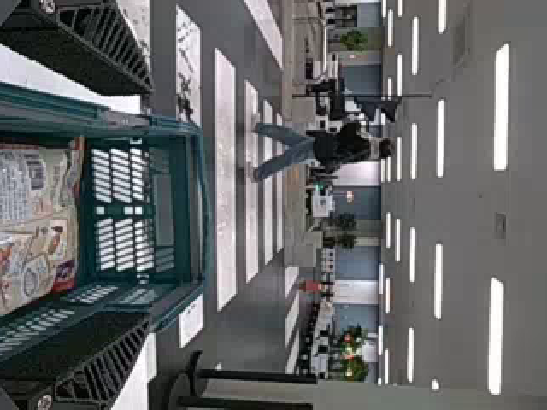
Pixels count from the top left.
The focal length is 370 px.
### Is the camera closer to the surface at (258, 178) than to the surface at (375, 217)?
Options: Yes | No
Yes

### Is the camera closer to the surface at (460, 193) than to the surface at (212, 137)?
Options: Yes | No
No

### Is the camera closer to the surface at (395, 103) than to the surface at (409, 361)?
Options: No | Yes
Yes

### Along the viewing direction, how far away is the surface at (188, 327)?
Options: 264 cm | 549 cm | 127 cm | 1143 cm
264 cm

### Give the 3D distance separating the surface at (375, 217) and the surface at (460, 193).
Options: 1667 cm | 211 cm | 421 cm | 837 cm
837 cm

